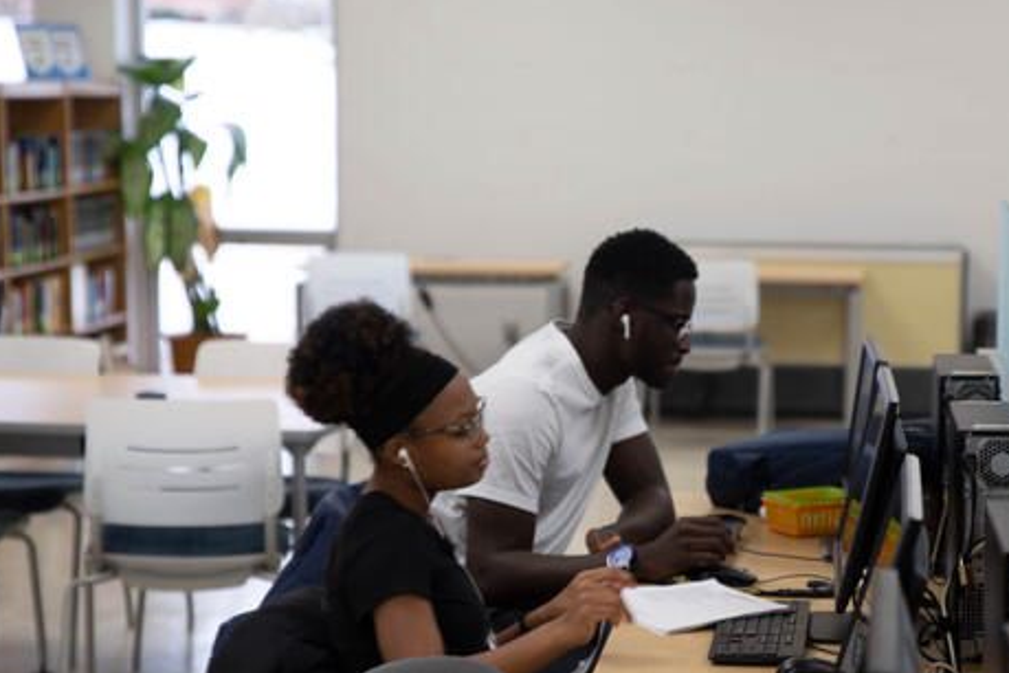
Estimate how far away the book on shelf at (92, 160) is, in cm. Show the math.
Opposite edges: (91, 129), (91, 184)
Physical span ≈ 28.2 cm
Span in the image = 184 - 129 = 55 px
Focal length ≈ 1600 px
Distance = focal length · physical span / span in the image = 1600 · 28.2 / 55 = 820.4 cm
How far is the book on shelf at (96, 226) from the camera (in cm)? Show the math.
Opposite edges: (97, 194), (97, 250)
Physical span ≈ 28.8 cm
Span in the image = 250 - 194 = 56 px
Distance = focal length · physical span / span in the image = 1600 · 28.8 / 56 = 822.9 cm
